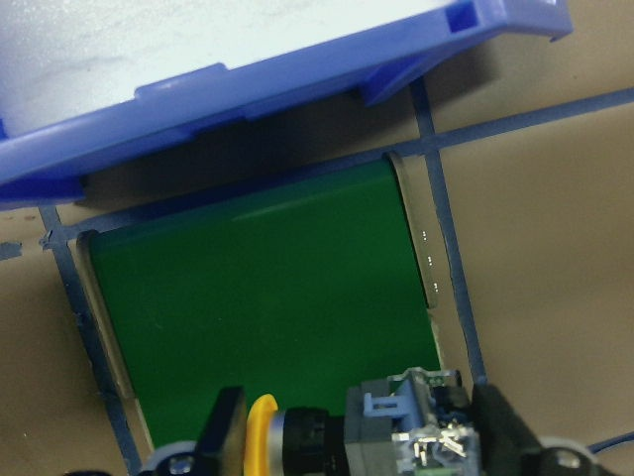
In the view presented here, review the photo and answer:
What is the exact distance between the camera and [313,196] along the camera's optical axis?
22.3 cm

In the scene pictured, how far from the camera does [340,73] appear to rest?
0.495 ft

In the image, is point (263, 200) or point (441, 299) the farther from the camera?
point (441, 299)

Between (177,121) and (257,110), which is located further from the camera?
(257,110)

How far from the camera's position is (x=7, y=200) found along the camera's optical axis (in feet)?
0.604

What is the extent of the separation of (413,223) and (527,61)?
15.6 centimetres

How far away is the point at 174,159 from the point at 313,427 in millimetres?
190

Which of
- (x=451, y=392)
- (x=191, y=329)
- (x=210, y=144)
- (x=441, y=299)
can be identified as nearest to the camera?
(x=451, y=392)

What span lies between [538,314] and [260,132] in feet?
0.743

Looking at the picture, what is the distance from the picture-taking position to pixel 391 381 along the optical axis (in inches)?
6.45

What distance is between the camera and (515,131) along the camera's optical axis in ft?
0.993

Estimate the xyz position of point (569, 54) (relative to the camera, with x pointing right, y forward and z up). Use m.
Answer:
(0.164, 0.301, 0.122)

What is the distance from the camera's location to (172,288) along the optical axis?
219 millimetres

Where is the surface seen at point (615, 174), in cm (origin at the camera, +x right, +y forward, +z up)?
(20.3, 31.5, 4.5)

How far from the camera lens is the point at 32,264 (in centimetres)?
27.8

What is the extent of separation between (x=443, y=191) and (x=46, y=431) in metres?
0.298

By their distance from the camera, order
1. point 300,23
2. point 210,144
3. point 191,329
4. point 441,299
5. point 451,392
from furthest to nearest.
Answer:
1. point 441,299
2. point 210,144
3. point 300,23
4. point 191,329
5. point 451,392

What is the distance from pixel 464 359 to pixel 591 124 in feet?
0.594

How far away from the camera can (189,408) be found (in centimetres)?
22.6

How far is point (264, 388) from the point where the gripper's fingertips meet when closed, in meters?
0.082

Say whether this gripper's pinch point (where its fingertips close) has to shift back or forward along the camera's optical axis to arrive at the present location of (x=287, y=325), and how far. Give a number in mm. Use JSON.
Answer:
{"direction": "forward", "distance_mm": 68}

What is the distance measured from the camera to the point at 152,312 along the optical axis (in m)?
0.219

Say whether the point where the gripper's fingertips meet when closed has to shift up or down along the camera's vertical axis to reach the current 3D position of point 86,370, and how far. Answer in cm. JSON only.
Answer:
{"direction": "down", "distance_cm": 2.5}

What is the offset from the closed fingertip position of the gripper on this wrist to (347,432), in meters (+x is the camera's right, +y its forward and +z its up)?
(-0.004, -0.019, -0.002)

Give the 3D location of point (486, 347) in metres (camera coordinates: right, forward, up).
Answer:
(0.116, 0.319, -0.075)

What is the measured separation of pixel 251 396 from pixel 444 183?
0.585 ft

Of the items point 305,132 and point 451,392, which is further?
point 305,132
